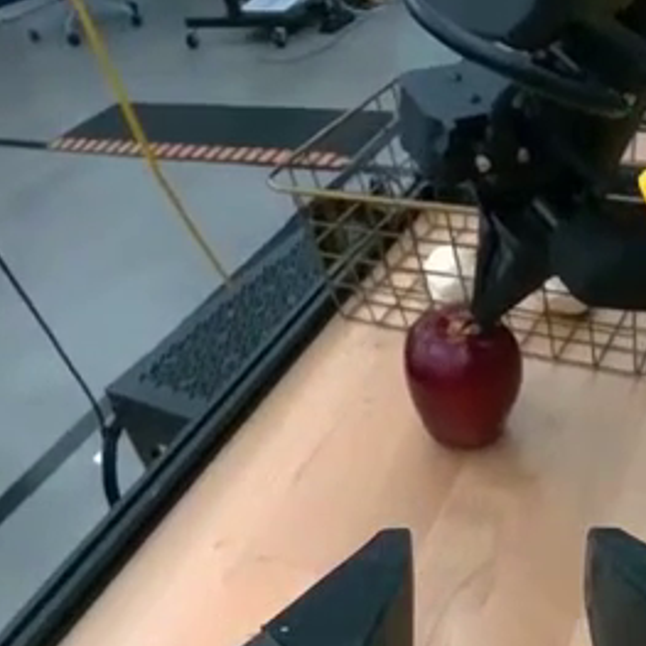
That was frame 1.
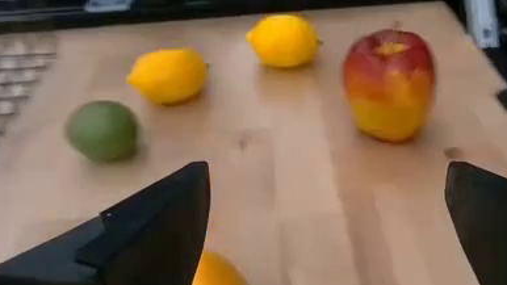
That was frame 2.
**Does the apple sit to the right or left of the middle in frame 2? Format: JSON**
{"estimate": "right"}

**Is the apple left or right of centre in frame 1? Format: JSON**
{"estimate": "right"}

